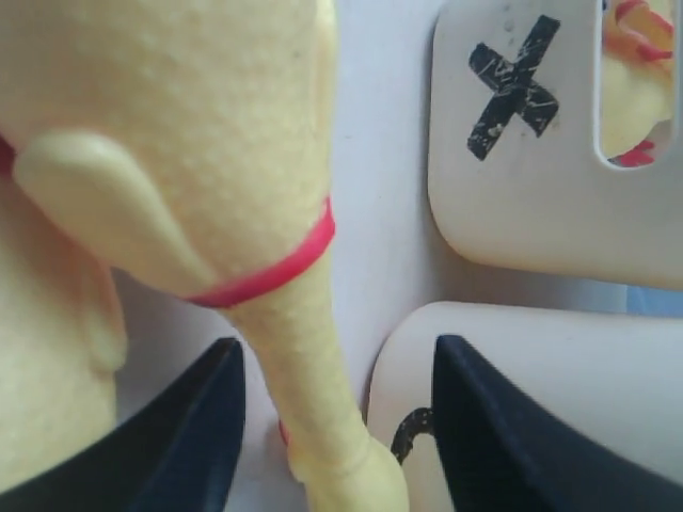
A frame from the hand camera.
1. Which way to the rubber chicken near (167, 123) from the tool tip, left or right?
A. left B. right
A. left
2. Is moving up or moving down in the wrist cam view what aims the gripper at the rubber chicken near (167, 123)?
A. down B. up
B. up
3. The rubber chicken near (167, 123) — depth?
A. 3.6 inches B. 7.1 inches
A. 3.6 inches
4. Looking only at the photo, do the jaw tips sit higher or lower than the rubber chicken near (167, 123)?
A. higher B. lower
B. lower
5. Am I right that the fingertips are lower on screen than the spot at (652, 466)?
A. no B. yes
A. no
